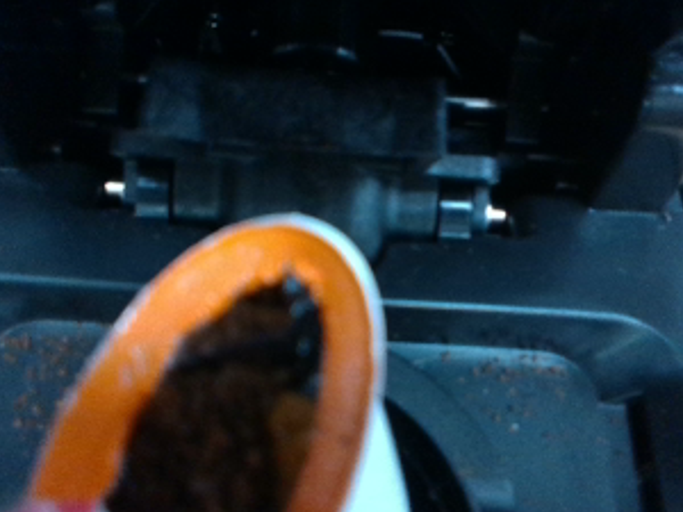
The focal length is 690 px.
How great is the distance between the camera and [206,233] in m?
0.099

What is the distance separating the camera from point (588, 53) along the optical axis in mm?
100

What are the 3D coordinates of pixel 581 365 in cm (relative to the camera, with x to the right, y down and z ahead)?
(3.5, 1.6, 10.0)

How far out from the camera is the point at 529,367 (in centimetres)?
10.0

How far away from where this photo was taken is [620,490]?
9.1cm

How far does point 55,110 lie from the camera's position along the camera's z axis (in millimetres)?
112

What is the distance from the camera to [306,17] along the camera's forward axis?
0.100 meters

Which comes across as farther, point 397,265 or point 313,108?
point 397,265

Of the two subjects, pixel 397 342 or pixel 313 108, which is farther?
pixel 397 342

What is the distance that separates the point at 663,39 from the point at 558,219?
3.0cm

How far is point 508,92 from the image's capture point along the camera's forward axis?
0.111 m

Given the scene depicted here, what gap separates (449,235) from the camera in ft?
0.329

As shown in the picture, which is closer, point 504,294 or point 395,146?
point 395,146

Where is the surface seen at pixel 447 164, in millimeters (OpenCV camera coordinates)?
(14, -12, 92)

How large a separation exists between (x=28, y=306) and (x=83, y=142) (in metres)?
0.031

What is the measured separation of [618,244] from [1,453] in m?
0.089

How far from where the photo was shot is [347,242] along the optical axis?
0.312ft

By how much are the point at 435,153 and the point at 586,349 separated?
44 millimetres

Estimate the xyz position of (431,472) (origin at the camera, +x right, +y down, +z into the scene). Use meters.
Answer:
(0.012, 0.028, 0.089)

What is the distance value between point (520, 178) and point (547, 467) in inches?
1.84

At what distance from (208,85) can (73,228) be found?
1.48 inches
